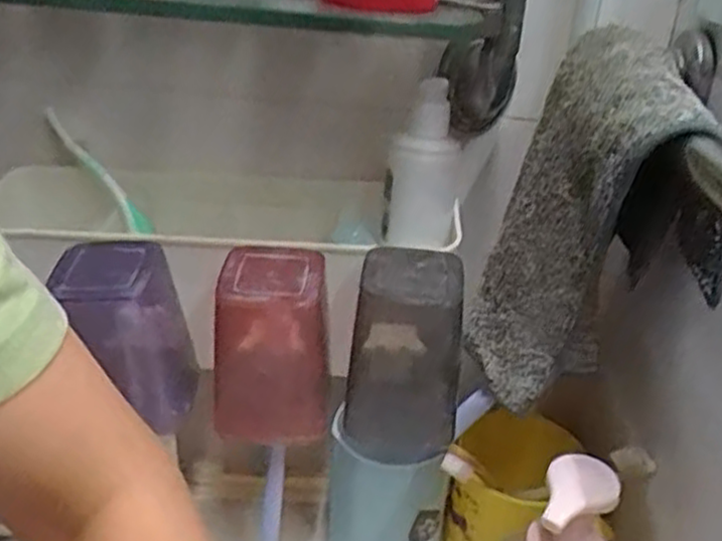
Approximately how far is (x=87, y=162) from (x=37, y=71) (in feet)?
0.218

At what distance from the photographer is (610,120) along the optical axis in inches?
13.21

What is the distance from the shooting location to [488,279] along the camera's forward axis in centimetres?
43.5

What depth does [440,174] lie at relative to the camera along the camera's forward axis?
43.9 centimetres

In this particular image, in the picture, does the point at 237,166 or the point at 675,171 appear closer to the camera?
the point at 675,171

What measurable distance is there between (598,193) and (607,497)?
0.146 metres

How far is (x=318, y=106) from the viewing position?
493 millimetres

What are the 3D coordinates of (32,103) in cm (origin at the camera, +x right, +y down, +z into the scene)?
(-21.1, -10.8, 49.2)

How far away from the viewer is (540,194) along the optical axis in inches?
15.52

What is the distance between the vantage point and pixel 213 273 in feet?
1.468

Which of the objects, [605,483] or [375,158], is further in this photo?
[375,158]

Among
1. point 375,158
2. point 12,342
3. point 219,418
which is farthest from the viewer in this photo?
point 375,158

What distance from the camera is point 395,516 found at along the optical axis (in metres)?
0.474

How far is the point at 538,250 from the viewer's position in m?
0.395

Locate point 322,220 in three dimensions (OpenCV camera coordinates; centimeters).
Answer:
(-2.4, -3.1, 47.7)

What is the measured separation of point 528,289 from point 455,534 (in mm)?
194

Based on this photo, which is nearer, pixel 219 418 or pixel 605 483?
pixel 605 483

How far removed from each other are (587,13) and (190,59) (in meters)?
0.250

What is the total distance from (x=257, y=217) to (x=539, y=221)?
185mm

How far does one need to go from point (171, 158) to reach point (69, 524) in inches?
10.95

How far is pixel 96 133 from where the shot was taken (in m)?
0.495

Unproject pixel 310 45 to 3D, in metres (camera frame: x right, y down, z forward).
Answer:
(-0.032, -0.143, 0.481)

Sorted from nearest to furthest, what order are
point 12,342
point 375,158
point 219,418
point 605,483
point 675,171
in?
1. point 12,342
2. point 675,171
3. point 605,483
4. point 219,418
5. point 375,158
